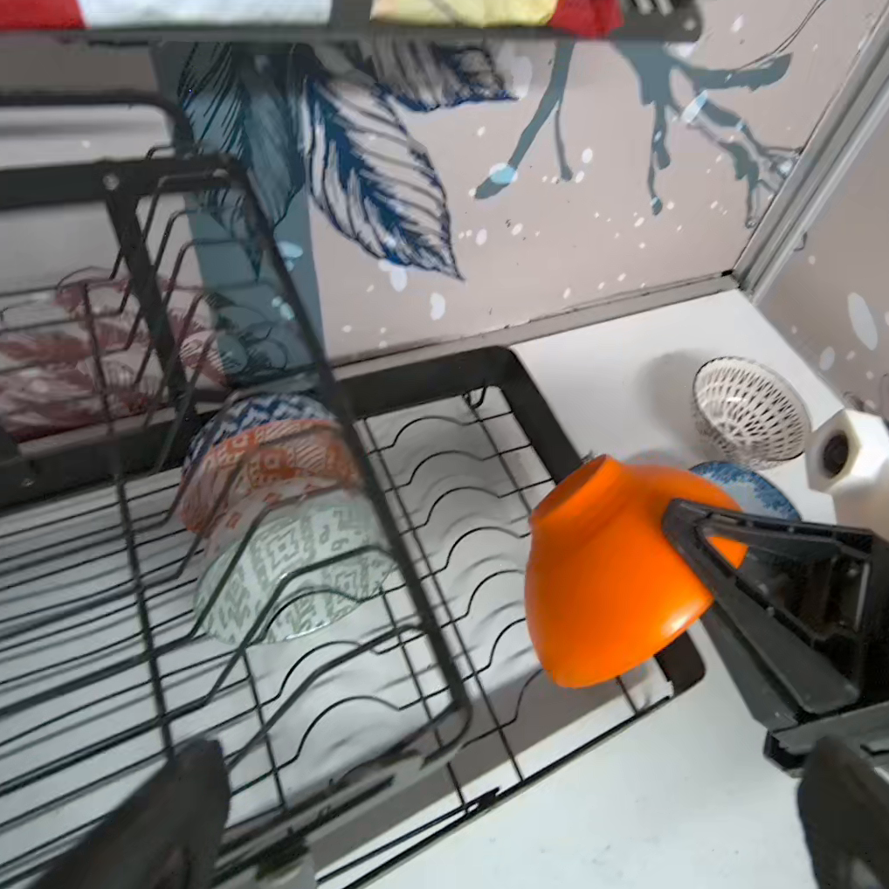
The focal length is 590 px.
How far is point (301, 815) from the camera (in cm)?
14.3
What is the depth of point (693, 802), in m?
0.394
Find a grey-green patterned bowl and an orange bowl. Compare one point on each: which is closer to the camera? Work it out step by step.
Grey-green patterned bowl: at (333, 589), depth ≈ 40.1 cm
Orange bowl: at (612, 594), depth ≈ 22.7 cm
Comparison: 22.7 < 40.1
Closer to the camera: orange bowl
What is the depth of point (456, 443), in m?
0.494
